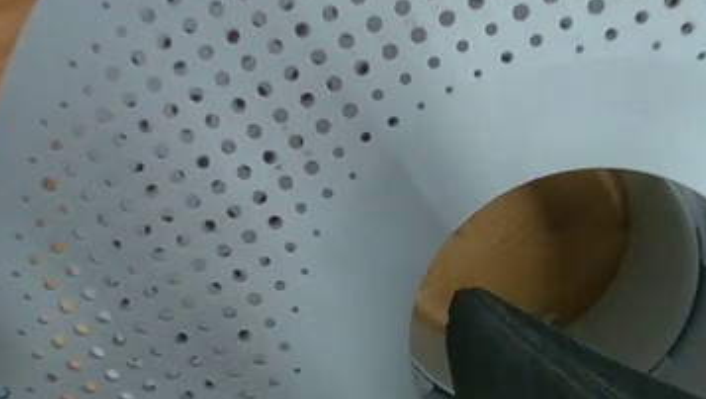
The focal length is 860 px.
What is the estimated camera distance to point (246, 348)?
13.6 centimetres

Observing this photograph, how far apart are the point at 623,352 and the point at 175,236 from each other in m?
0.103

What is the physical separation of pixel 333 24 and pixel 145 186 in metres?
0.037

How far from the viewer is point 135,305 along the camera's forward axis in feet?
0.437

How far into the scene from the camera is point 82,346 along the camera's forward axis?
5.29 inches

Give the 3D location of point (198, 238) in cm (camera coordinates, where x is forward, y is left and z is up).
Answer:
(13.1, 2.4, -0.6)

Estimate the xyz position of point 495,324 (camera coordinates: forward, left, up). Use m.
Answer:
(0.130, -0.020, -0.018)

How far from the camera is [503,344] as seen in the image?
12.6 centimetres

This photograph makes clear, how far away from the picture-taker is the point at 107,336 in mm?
134

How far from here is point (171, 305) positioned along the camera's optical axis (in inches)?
5.25

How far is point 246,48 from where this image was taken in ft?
0.408

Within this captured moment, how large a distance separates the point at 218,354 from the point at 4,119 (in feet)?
0.165

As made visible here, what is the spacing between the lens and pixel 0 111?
0.125m

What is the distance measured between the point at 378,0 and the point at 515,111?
2.6 centimetres

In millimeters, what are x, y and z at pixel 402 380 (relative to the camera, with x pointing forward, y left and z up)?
(139, -7, -29)

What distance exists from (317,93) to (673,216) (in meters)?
0.084

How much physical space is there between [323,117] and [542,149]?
0.033 m

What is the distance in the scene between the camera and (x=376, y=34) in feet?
0.413

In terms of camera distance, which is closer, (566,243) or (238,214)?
(238,214)
